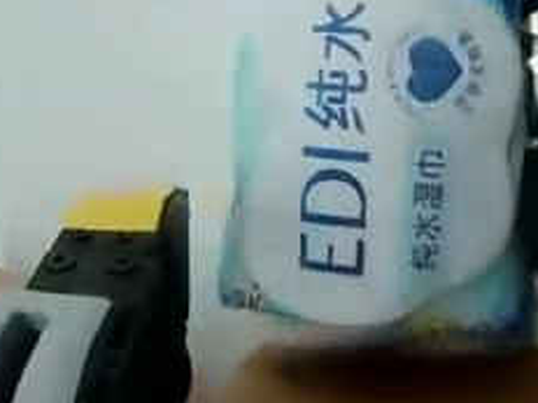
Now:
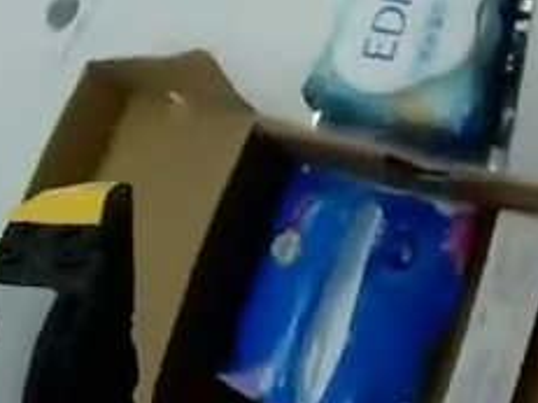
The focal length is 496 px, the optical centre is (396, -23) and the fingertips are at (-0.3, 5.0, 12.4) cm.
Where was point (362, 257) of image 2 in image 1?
out of view
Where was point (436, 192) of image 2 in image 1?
out of view
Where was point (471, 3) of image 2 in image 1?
[493, 137]
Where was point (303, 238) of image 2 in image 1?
out of view
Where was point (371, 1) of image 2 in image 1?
[286, 156]
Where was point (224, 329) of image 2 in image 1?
out of view
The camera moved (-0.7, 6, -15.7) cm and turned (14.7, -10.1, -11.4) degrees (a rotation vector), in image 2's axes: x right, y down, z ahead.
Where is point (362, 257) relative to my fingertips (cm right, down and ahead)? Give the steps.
Same point in image 1: out of view, so can't triangulate
Depth by eye ≈ 19.4 cm
Right of the camera ≈ -1.5 cm
Down from the camera ≈ 12.4 cm
From the fingertips = (right, down, depth) - fingertips = (-1.5, 12.4, 19.4) - (-0.3, 5.0, 12.4) = (-1.2, 7.4, 7.0) cm
Is that point where the fingertips would close? no
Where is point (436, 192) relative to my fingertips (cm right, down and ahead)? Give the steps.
Same point in image 1: out of view, so can't triangulate
Depth by eye ≈ 20.9 cm
Right of the camera ≈ 1.8 cm
Down from the camera ≈ 9.7 cm
From the fingertips = (right, down, depth) - fingertips = (1.8, 9.7, 20.9) - (-0.3, 5.0, 12.4) = (2.1, 4.7, 8.5) cm
Is that point where the fingertips would close? no
